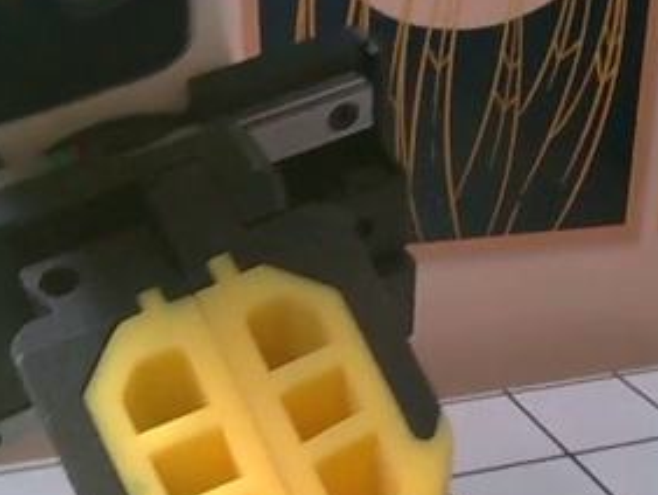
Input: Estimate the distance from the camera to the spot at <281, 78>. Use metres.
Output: 0.163
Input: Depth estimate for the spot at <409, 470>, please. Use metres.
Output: 0.124
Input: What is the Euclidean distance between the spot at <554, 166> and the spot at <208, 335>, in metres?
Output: 0.656
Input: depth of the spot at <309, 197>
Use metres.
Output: 0.178
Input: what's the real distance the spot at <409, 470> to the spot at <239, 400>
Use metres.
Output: 0.025
